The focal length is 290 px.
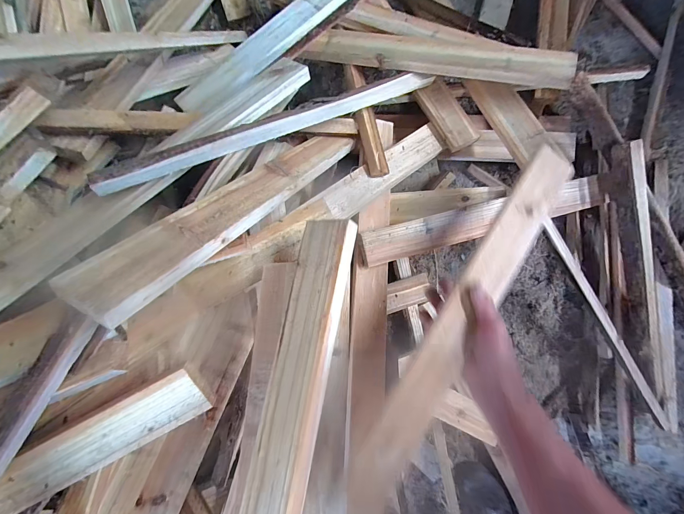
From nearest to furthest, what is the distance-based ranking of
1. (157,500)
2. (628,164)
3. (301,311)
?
(301,311) < (157,500) < (628,164)

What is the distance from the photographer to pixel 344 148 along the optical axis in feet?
1.46

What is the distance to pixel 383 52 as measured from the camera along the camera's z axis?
45.7 centimetres

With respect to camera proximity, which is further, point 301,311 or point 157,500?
point 157,500

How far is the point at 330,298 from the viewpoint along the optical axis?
0.836ft

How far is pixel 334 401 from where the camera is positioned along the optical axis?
419mm

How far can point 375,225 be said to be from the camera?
457 millimetres

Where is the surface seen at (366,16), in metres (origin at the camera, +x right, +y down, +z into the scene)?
(0.041, -0.405, 0.496)

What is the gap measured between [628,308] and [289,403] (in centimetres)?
61.6

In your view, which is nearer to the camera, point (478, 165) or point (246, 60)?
point (246, 60)

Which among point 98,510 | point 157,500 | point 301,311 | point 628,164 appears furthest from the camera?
point 628,164

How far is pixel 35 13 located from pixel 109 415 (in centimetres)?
69.5

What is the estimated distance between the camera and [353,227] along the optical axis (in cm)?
27.3

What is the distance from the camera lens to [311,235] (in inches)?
11.23

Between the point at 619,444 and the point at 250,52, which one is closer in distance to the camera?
the point at 250,52

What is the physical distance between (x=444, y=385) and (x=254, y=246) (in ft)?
0.87

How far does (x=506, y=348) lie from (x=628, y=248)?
0.36 meters

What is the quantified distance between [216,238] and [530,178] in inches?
14.84

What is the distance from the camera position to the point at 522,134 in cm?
44.7

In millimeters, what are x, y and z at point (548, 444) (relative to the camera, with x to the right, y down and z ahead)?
(186, 169, 265)

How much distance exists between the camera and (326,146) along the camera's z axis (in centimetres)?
43.0

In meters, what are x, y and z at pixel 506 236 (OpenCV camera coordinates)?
(0.202, -0.025, 0.361)

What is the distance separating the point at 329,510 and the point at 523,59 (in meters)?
0.70
